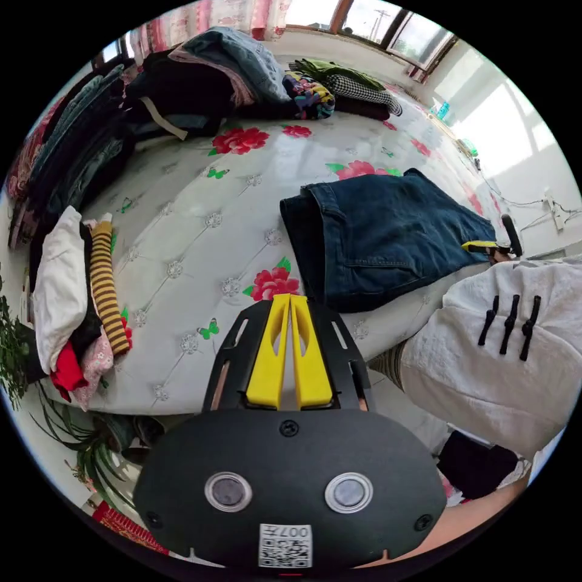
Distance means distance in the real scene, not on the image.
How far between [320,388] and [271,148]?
0.445m

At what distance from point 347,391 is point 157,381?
30.9 cm

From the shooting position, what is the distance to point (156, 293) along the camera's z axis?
235mm

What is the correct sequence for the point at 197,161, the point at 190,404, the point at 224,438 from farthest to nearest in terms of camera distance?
the point at 197,161
the point at 190,404
the point at 224,438

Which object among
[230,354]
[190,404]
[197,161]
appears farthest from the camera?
[197,161]

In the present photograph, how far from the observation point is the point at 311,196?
0.248 m

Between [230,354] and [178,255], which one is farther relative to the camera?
[178,255]

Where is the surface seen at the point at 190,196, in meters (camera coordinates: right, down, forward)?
(-0.198, -0.192, 0.264)

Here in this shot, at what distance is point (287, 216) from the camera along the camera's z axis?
253mm

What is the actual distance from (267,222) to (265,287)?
0.113m

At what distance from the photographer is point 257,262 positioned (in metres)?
0.264

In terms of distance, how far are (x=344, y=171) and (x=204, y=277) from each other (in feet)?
1.199

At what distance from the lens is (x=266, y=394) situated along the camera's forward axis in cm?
6.1

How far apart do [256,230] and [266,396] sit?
0.263m

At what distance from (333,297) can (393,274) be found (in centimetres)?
11.4

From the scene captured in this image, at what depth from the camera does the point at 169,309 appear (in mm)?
235

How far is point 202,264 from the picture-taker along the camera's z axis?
0.827 feet

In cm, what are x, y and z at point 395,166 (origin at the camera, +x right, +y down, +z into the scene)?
(29.2, -36.8, 34.8)

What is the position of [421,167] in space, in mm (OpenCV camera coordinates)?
(439, -438, 376)

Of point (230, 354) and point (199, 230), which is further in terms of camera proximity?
point (199, 230)

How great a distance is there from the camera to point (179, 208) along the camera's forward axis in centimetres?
25.8

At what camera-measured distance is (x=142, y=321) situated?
0.224m
